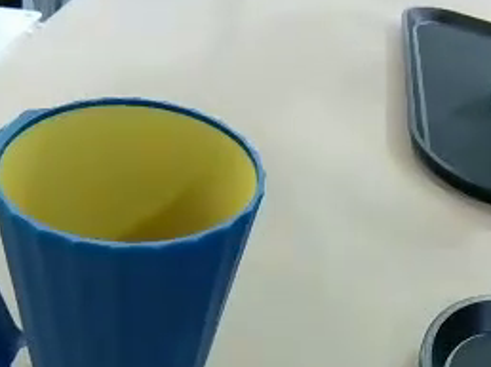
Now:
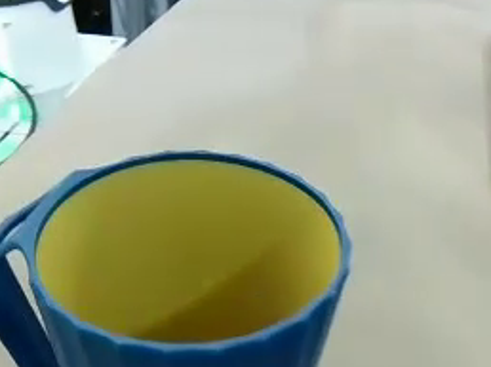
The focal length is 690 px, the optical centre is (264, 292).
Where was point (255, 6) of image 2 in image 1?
out of view
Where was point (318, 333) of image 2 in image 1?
[236, 248]
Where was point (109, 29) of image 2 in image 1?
[20, 5]
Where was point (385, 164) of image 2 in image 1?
[290, 133]
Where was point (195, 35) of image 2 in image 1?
[114, 10]
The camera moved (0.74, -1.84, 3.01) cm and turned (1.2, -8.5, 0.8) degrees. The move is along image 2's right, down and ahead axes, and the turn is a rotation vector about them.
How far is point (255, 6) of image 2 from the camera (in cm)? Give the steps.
Same point in image 1: out of view, so can't triangulate
Depth by eye ≈ 61.0 cm
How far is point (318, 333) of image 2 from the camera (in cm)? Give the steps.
Same point in image 1: (236, 248)
Lens distortion: small
Without the rotation = (236, 248) rotated by (-1.2, 8.5, -0.8) degrees = (338, 262)
Disparity in y = 262 − 333 = -71 px
Pixels from centre = 262 − 292 = -30 px
Depth = (focal length × move down − pixels from centre × move ahead) ÷ disparity = (690 × (-1.84) − (-30) × 3.01) ÷ (-71) = (-1269.6 − (-90.3)) ÷ (-71) = -1179.3 ÷ (-71) = 16.6 cm
